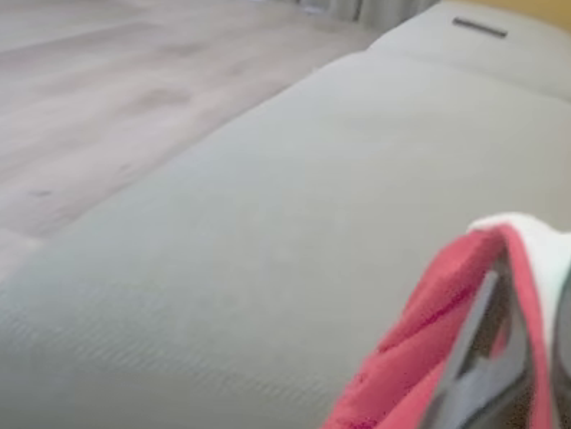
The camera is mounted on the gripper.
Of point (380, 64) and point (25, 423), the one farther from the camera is point (380, 64).
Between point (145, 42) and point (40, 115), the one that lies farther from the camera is point (145, 42).
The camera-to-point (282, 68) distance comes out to 2.56 metres.
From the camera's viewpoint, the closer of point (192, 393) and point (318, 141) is point (192, 393).
